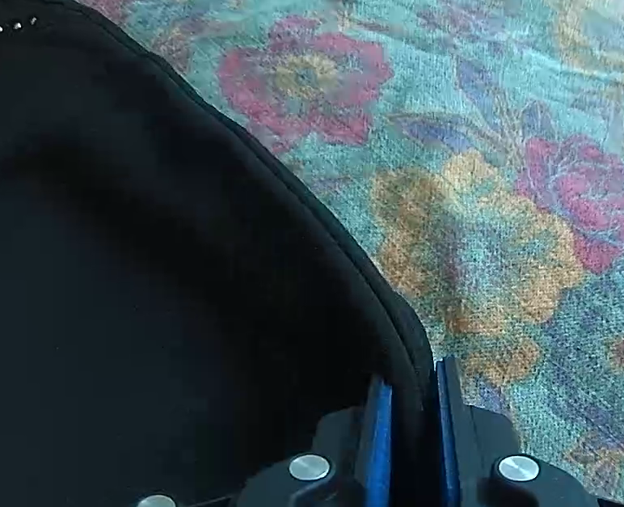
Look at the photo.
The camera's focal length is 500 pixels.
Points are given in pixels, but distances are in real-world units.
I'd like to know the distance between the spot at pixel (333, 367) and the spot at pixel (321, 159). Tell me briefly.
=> Close to 66 millimeters.
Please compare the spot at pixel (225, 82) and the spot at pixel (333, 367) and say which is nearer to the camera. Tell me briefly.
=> The spot at pixel (333, 367), by the look of it.
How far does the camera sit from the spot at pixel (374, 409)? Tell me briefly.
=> 98 millimeters, roughly.
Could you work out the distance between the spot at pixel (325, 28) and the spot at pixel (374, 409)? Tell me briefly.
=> They're about 152 millimeters apart.
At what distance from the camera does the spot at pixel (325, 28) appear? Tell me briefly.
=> 188 millimeters from the camera.
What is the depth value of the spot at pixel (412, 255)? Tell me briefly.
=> 140 millimeters or so.
